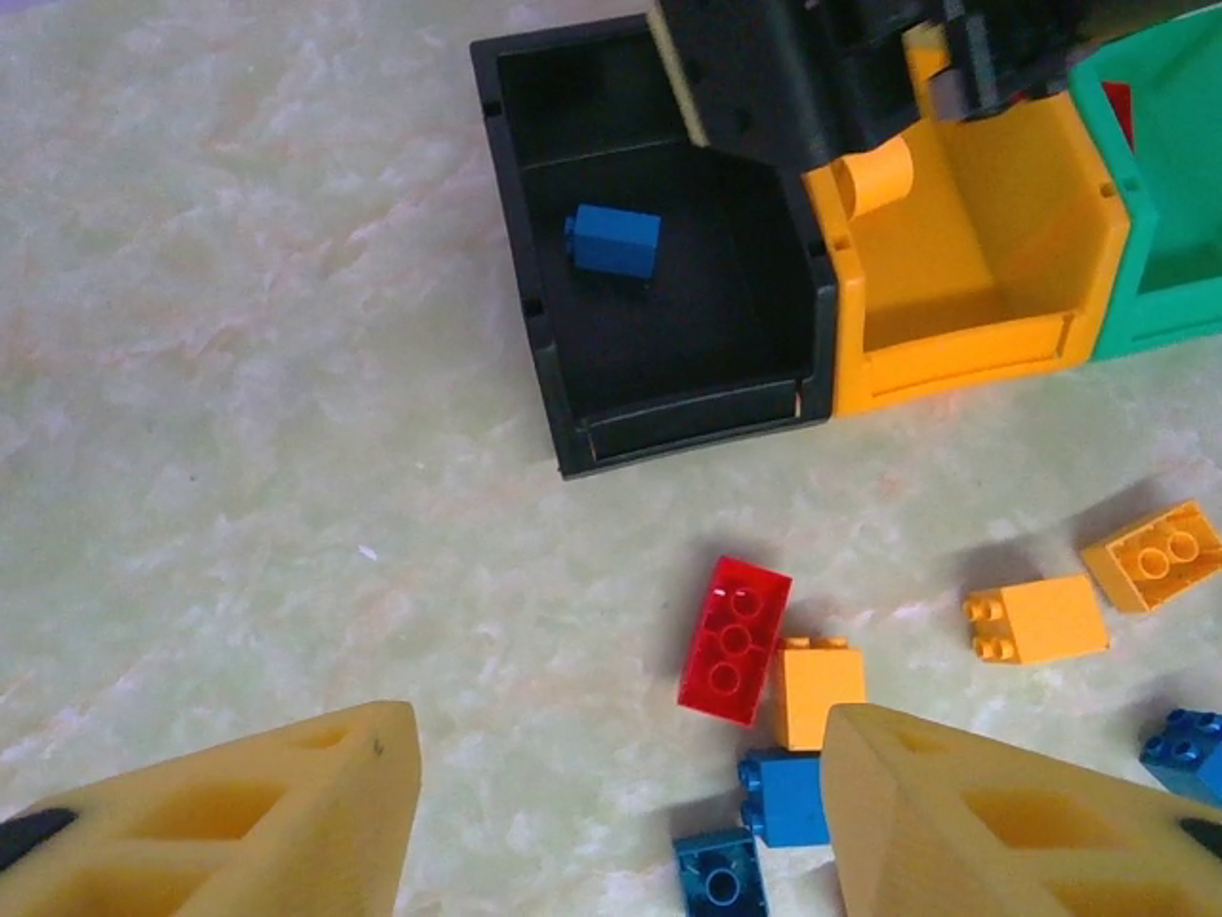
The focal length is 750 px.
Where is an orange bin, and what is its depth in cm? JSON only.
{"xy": [978, 277], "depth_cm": 37.2}
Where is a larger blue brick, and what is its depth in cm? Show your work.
Pixel: (718, 864)
Edges: (683, 885), (758, 871)
Span in the image = sqrt((758 - 683)^2 + (885 - 871)^2) = 76 px
True span ≈ 3.1 cm
Distance = focal length * true span / span in the image = 750 * 3.1 / 76 = 30.6 cm
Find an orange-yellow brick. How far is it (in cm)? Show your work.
Pixel: (821, 673)
Edges: (778, 694), (865, 694)
Span in the image = 865 - 778 = 87 px
True span ≈ 3.5 cm
Distance = focal length * true span / span in the image = 750 * 3.5 / 87 = 30.2 cm
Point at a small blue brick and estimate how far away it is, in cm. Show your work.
Pixel: (608, 239)
Edges: (565, 233), (658, 248)
Span in the image = sqrt((658 - 565)^2 + (248 - 233)^2) = 94 px
True span ≈ 4.4 cm
Distance = focal length * true span / span in the image = 750 * 4.4 / 94 = 35.1 cm
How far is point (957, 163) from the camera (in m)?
0.380
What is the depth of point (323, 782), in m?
0.069
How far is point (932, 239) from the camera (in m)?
0.376
